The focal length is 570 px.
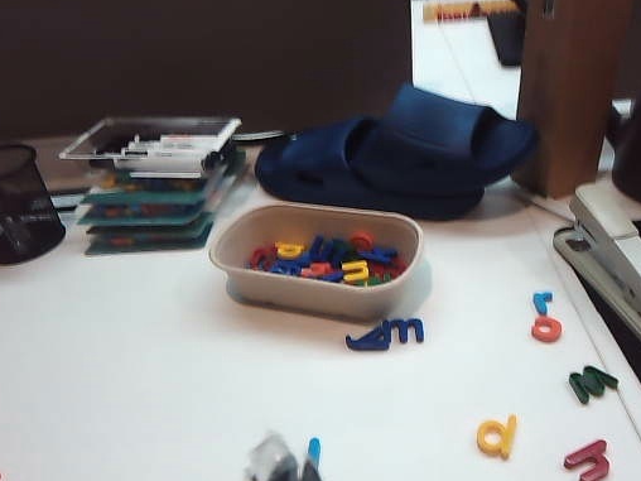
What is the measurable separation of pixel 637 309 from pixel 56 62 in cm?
70.2

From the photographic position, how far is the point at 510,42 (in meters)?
1.014

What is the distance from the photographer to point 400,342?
46.3 cm

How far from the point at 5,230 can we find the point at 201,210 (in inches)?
7.89

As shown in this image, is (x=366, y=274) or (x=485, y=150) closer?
(x=366, y=274)

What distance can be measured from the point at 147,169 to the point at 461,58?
62.5cm

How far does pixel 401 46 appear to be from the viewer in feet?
2.338

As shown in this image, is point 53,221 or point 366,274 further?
point 53,221

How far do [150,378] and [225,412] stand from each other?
79 mm

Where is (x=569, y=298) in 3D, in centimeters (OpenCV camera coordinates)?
(21.3, 5.0, 48.0)

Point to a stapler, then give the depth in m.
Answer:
(627, 265), 0.441 m

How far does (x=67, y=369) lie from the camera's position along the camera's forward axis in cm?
48.9

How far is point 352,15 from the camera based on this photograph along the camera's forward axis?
0.691m

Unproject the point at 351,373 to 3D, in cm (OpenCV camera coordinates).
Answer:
(2.4, 10.3, 44.3)

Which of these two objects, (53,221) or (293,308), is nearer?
(293,308)

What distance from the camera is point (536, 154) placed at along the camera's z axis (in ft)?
1.957

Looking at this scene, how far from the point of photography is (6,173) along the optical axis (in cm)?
59.4

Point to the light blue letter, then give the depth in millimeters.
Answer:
(314, 450), 387 millimeters

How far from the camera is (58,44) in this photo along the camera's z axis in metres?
0.722
